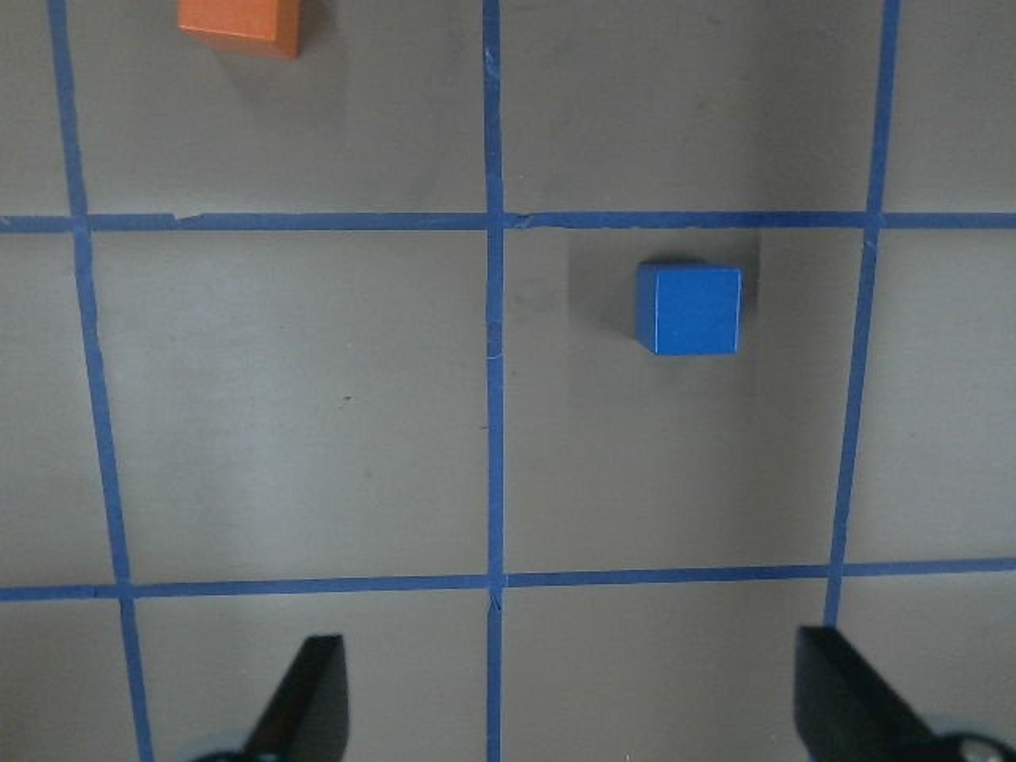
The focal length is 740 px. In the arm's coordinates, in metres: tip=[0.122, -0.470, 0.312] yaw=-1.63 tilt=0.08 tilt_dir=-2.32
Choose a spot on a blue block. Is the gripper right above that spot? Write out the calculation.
Blue block: pixel (689, 302)
Going straight down, the gripper lands at: (503, 398)
Offset right in the picture ≈ 0.105 m
Offset up in the picture ≈ 0.060 m
Picture right, in the arm's axes = (cos(yaw), sin(yaw)) = (cos(-1.63), sin(-1.63)) = (-0.059, -0.998)
Picture up, in the arm's axes = (-sin(yaw), cos(yaw)) = (0.998, -0.059)
Move = offset right × picture right + offset up × picture up = 0.105 × (-0.059, -0.998) + 0.060 × (0.998, -0.059) = (0.054, -0.108) m
Target = tip + move = (0.122, -0.470) + (0.054, -0.108) = (0.176, -0.578) m
Length of the move = √(0.054² + (-0.108)²) = 0.121 m
Lined up (within 0.02 m)? 0.121 ≥ 0.02, so no
